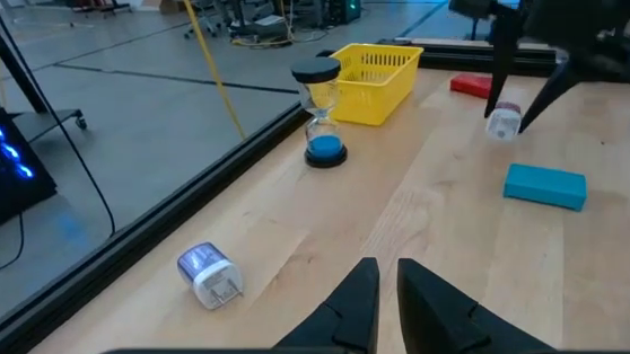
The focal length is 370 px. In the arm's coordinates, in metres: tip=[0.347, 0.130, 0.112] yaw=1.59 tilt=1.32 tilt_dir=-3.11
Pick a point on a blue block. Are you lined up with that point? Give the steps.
Blue block: pixel (550, 186)
Where the gripper would land if lowered vertically: below the image
Gap right in the image ≈ 0.147 m
Gap up in the image ≈ 0.178 m
Image right, in the arm's axes = (cos(yaw), sin(yaw)) = (cos(1.59), sin(1.59)) = (-0.019, 1.000)
Image up, in the arm's axes = (-sin(yaw), cos(yaw)) = (-1.000, -0.019)
Move = gap right · image right + gap up · image up = 0.147 · (-0.019, 1.000) + 0.178 · (-1.000, -0.019) = (-0.181, 0.144) m
Target = tip + move = (0.347, 0.130) + (-0.181, 0.144) = (0.166, 0.274) m
Length of the move = √((-0.181)² + 0.144²) = 0.231 m
Lined up (within 0.02 m)? 0.231 ≥ 0.02, so no
